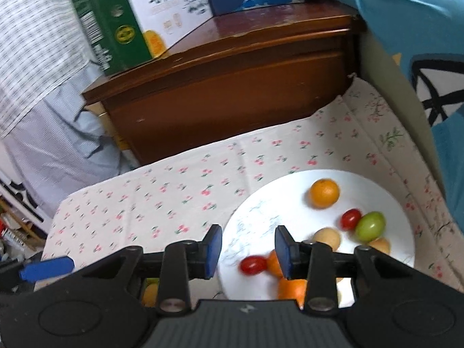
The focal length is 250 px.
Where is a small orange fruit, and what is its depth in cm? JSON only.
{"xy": [324, 192], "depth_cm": 26.7}
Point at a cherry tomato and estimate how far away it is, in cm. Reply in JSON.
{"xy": [250, 265], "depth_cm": 23.5}
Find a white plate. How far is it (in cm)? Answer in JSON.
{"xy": [279, 203], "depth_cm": 30.1}
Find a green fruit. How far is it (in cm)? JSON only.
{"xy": [369, 228], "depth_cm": 22.4}
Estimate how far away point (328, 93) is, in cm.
38.3
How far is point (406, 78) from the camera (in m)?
0.206
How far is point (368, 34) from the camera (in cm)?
28.1
